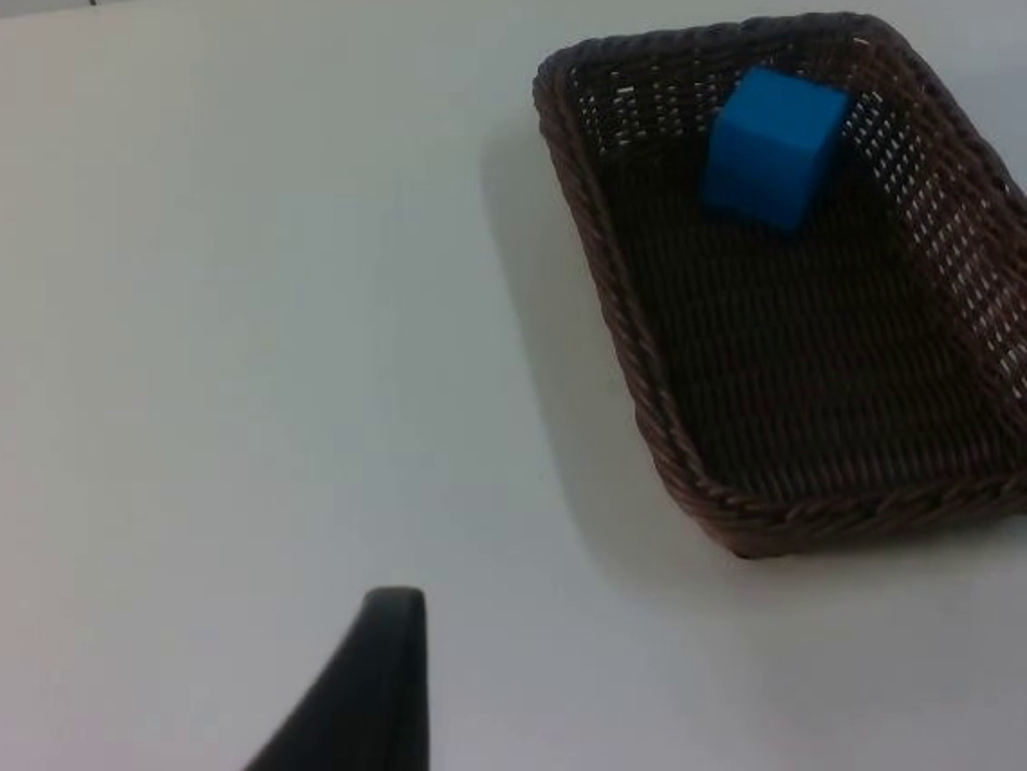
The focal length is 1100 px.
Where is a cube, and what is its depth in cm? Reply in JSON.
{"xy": [775, 147], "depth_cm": 51.3}
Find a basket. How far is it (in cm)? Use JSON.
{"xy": [594, 268], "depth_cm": 46.7}
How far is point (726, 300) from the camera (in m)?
0.525
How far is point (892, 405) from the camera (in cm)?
48.3
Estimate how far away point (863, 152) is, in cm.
57.6
